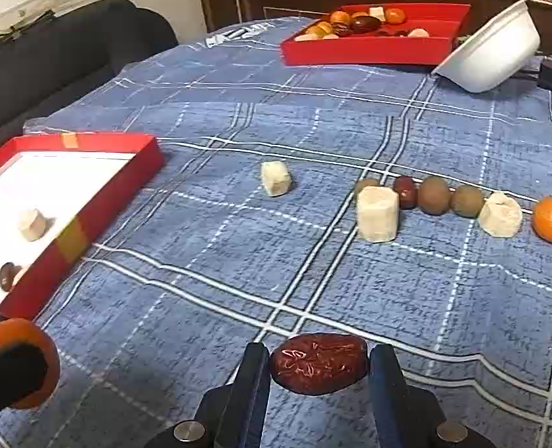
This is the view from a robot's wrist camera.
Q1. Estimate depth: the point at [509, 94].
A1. 402 mm

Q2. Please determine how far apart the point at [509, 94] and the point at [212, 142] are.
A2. 340 mm

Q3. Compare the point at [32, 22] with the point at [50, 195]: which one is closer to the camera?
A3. the point at [50, 195]

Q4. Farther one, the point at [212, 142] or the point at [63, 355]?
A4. the point at [212, 142]

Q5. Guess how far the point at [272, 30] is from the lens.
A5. 659 mm

